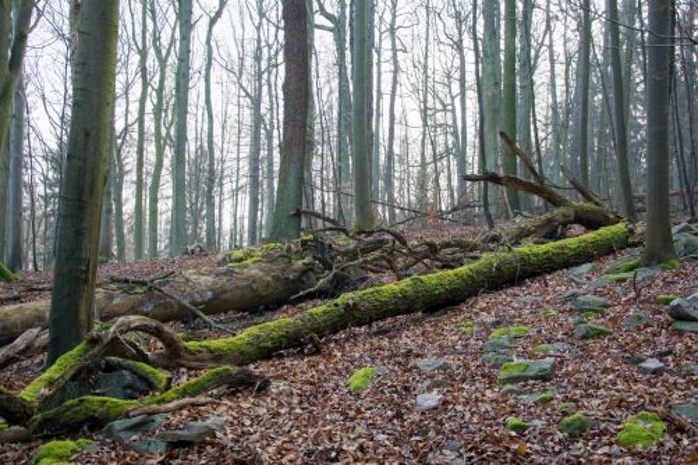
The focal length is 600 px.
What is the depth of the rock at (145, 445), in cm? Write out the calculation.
Opposite edges: (128, 445), (167, 445)
True span ≈ 28.3 cm
Span in the image = 167 - 128 = 39 px
Depth = focal length × true span / span in the image = 600 × 28.3 / 39 = 435.4 cm
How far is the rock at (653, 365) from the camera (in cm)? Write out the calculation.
Opposite edges: (637, 367), (664, 365)
True span ≈ 23.5 cm
Span in the image = √((664 - 637)² + (367 - 365)²) = 27 px
Depth = focal length × true span / span in the image = 600 × 23.5 / 27 = 522.2 cm
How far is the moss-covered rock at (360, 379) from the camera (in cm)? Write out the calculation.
Opposite edges: (349, 391), (374, 368)
True span ≈ 33.2 cm
Span in the image = √((374 - 349)² + (391 - 368)²) = 34 px
Depth = focal length × true span / span in the image = 600 × 33.2 / 34 = 585.9 cm
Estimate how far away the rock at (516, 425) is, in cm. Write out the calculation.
Opposite edges: (505, 420), (528, 429)
True span ≈ 18.4 cm
Span in the image = √((528 - 505)² + (429 - 420)²) = 25 px
Depth = focal length × true span / span in the image = 600 × 18.4 / 25 = 441.6 cm
